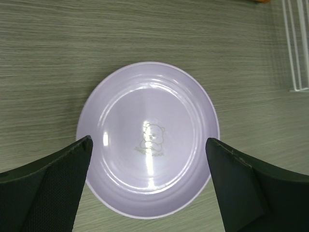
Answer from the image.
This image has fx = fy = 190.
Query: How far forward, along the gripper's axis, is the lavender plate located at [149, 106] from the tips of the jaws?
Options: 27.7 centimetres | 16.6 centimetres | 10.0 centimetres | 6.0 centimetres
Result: 10.0 centimetres
